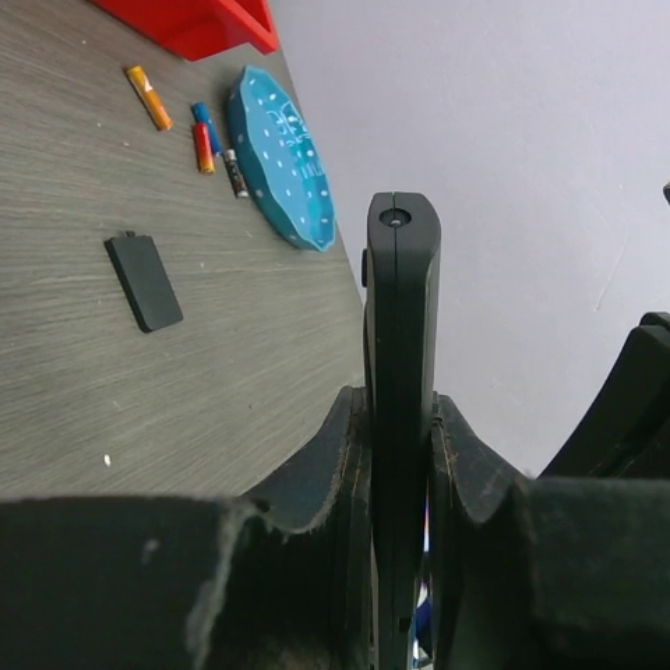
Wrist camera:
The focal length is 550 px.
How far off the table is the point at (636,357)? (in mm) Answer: 238
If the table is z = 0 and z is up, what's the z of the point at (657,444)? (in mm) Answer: 235
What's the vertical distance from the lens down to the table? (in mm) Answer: 209
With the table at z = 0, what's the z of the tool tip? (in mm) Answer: 170
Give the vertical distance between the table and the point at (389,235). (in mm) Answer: 191
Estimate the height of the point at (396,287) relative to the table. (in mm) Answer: 191
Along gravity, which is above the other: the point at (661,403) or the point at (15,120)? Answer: point at (661,403)
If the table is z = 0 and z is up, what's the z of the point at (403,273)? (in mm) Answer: 192
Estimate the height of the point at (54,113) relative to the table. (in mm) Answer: 0
